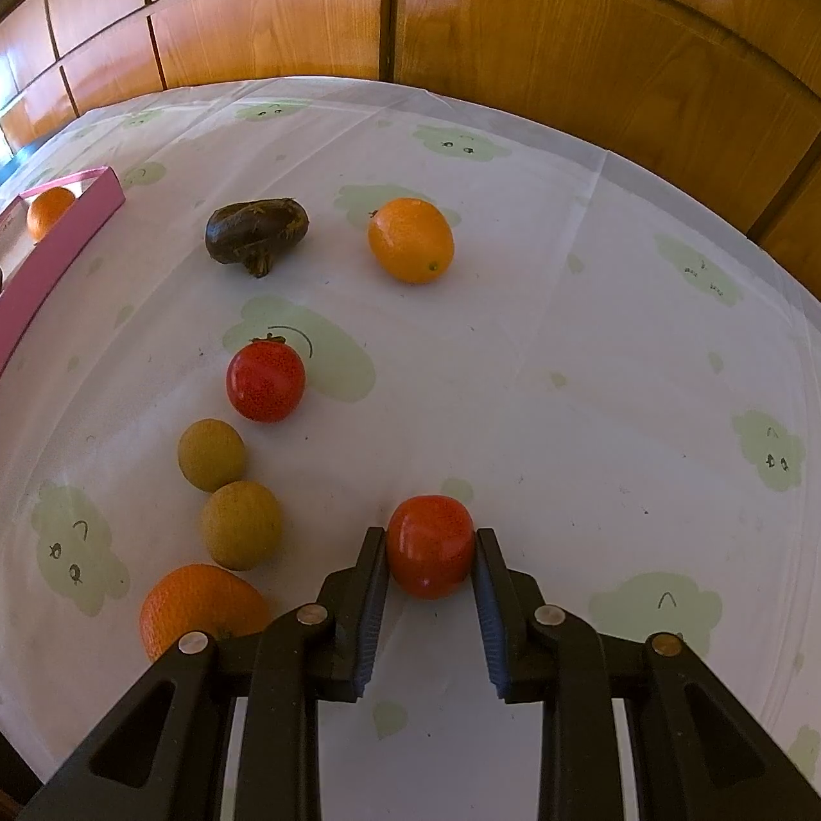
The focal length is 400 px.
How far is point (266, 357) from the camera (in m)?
0.12
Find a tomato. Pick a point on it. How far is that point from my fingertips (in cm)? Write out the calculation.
Where the fingertips would meet: at (433, 544), depth ≈ 12.9 cm
Tomato: at (429, 545), depth ≈ 10.4 cm
Forward = object depth − fingertip depth = 10.4 − 12.9 = -2.5 cm
Right of the fingertips ≈ -0.1 cm
Down from the fingertips ≈ -0.7 cm
Total distance = √(forward² + right² + down²) = √((-2.5)² + (-0.1)² + (-0.7)²) = 2.6 cm
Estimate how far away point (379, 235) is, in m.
0.14
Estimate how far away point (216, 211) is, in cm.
14.1
